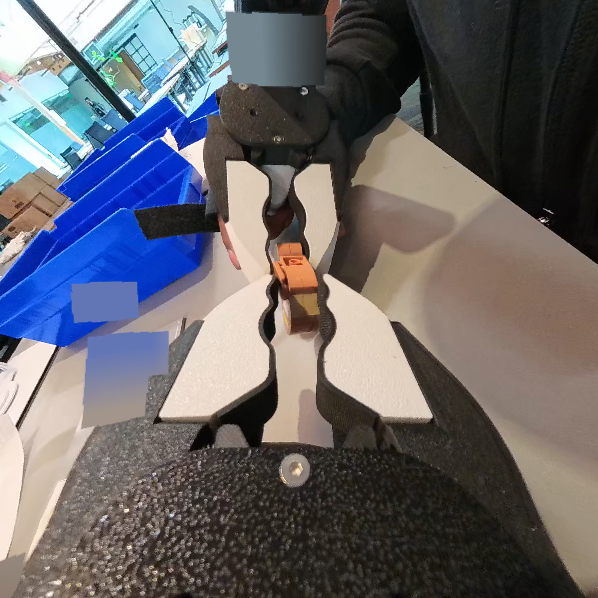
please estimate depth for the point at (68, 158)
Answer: The depth is 180.1 in.
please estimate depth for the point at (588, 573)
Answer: The depth is 3.4 in.
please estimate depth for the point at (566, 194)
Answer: The depth is 5.6 in.
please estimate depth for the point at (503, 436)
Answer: The depth is 4.5 in.
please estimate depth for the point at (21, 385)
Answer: The depth is 14.7 in.
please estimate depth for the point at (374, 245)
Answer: The depth is 8.2 in.
